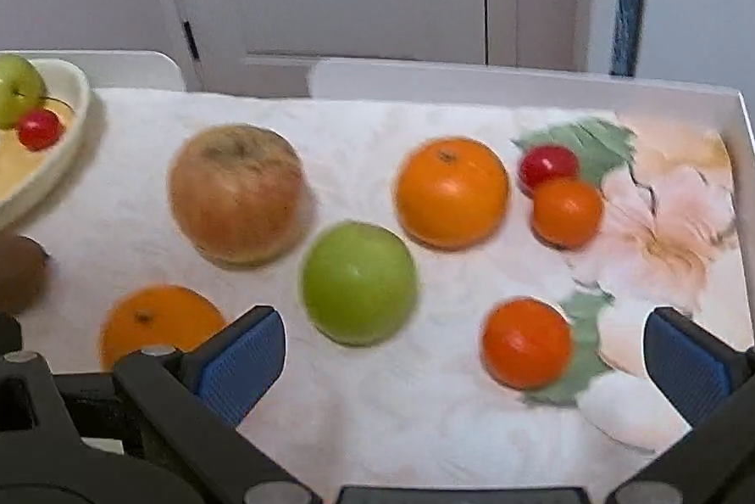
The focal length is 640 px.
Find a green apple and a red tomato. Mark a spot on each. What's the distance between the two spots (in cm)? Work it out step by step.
Green apple: pixel (358, 282), depth ≈ 26.6 cm
Red tomato: pixel (546, 164), depth ≈ 34.1 cm
Offset in the image plane ≈ 10.4 cm
Depth offset = 34.1 − 26.6 = 7.5 cm
Distance = √(offset in the image plane² + depth offset²) = √(10.4² + 7.5²) = 12.8 cm
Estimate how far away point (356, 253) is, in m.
0.271
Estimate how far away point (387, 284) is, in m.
0.269
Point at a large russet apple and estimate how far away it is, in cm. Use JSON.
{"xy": [237, 193], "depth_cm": 28.5}
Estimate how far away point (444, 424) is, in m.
0.254
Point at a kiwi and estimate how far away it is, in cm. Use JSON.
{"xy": [2, 274], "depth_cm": 28.0}
